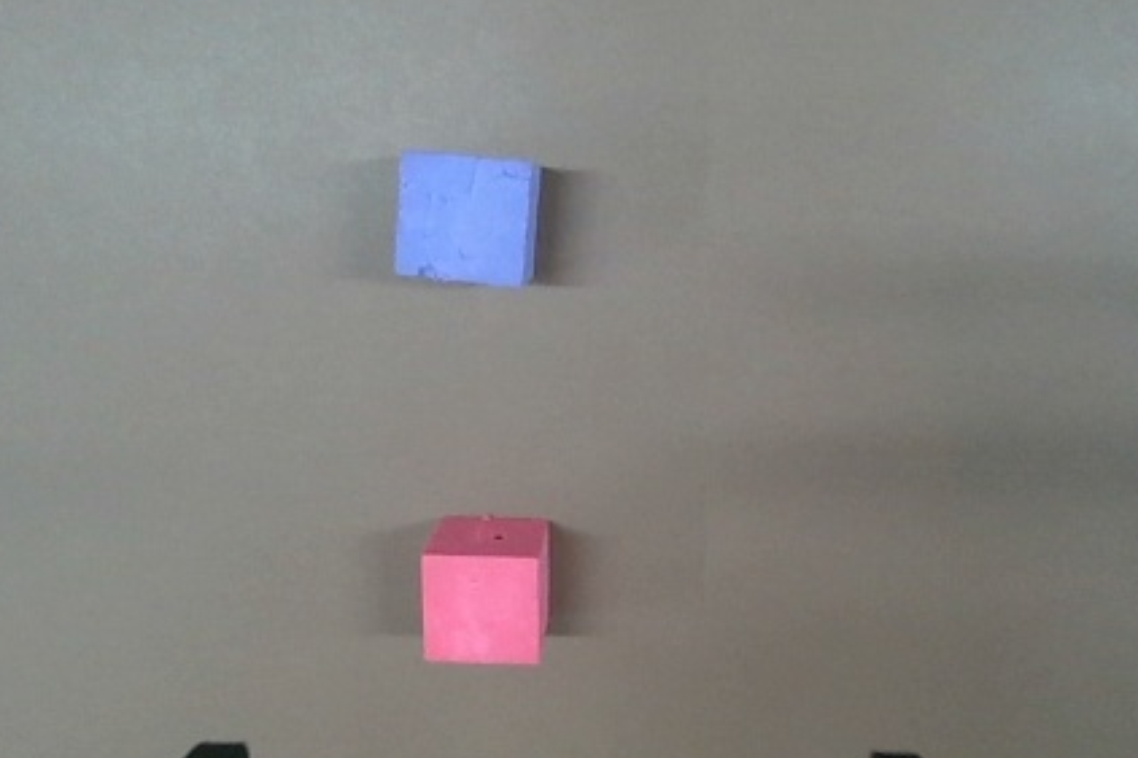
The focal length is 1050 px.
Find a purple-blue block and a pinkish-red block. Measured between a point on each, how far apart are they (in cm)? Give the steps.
Purple-blue block: pixel (470, 209), depth ≈ 49.1 cm
Pinkish-red block: pixel (484, 565), depth ≈ 52.9 cm
Offset in the image plane ≈ 17.2 cm
Depth offset = 52.9 - 49.1 = 3.8 cm
Straight-line distance = √(offset in the image plane² + depth offset²) = √(17.2² + 3.8²) = 17.6 cm
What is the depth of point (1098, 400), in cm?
57.1
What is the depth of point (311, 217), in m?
0.551
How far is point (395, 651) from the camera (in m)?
0.605
